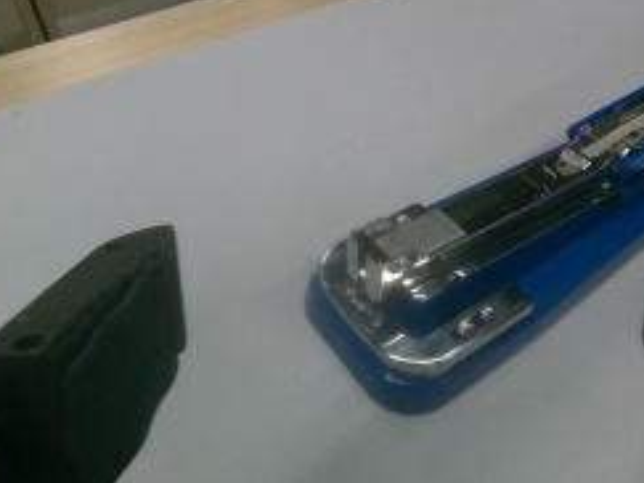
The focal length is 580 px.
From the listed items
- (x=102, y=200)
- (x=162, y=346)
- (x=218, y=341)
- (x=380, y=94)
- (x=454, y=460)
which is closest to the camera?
(x=162, y=346)

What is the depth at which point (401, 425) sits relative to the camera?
0.515ft

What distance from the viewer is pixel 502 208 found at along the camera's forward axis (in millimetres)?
170

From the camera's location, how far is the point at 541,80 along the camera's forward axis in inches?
10.77

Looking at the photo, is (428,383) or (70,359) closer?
(70,359)

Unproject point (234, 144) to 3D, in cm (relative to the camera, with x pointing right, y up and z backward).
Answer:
(-3.7, 4.1, -24.6)

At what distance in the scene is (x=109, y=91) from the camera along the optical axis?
27.7 cm

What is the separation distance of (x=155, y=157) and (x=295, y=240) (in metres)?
0.077

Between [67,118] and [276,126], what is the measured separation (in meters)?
0.095

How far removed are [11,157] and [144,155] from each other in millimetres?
55

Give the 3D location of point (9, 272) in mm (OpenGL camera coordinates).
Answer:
(-106, -10, -202)

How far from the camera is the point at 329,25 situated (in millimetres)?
318

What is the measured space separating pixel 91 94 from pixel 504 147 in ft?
0.633

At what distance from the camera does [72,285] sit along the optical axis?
3.27 inches

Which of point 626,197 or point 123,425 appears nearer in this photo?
point 123,425

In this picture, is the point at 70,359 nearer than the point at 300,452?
Yes

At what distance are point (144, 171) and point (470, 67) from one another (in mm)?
165

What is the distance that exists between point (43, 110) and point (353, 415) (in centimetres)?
20.5

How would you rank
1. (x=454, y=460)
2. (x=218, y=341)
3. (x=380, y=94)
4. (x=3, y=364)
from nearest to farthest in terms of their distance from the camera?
(x=3, y=364), (x=454, y=460), (x=218, y=341), (x=380, y=94)

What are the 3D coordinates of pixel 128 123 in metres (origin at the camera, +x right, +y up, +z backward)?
(-0.086, 0.053, -0.260)

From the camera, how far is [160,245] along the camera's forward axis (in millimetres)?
96

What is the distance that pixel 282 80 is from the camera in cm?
27.9

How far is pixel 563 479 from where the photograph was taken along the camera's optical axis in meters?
0.145
